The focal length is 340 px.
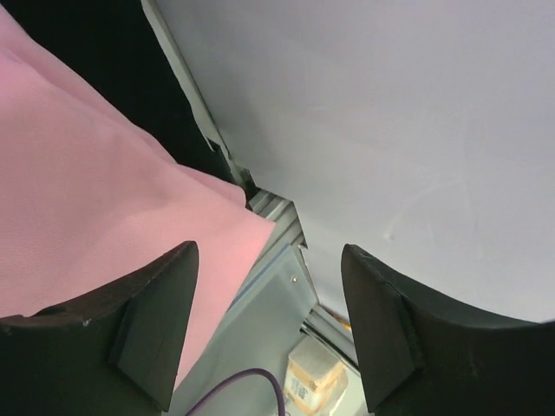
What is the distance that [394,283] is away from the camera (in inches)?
3.74

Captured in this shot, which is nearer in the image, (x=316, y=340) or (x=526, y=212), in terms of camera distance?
(x=526, y=212)

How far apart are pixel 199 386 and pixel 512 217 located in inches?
14.51

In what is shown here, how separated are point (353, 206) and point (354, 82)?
0.107m

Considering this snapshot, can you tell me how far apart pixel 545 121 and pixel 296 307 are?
41.2 cm

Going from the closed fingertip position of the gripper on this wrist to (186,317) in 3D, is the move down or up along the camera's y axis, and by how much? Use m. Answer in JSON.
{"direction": "down", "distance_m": 0.023}

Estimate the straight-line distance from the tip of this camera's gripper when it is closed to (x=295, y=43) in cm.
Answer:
9.5

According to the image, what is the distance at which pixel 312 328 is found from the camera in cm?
52.3

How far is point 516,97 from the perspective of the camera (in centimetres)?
11.6

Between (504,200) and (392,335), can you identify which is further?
(504,200)

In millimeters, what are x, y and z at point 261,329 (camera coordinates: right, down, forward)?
(-18, 160, 443)

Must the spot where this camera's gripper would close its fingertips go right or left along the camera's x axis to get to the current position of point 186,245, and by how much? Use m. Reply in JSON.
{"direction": "left", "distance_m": 0.032}

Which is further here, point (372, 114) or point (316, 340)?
point (316, 340)

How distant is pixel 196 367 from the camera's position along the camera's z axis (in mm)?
364

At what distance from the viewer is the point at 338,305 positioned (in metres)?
0.481

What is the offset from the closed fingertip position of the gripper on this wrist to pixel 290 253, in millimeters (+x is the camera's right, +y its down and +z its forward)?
(19, 35, 242)

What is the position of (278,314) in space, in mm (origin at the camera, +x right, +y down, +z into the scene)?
(4, 144, 456)

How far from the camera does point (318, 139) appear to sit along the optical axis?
204mm

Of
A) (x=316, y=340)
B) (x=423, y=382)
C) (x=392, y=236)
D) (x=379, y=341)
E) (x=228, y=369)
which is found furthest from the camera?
(x=316, y=340)

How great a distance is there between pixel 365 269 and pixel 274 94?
4.90 inches

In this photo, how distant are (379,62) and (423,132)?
3.8cm

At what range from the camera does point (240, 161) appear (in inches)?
12.05

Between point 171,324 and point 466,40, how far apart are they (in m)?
0.133

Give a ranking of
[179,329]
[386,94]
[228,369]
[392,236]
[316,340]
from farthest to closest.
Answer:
1. [316,340]
2. [228,369]
3. [392,236]
4. [386,94]
5. [179,329]

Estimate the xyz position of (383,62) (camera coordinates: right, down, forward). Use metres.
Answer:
(0.044, -0.058, 0.137)

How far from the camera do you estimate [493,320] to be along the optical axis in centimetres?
6.5

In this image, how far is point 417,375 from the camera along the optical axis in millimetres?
71
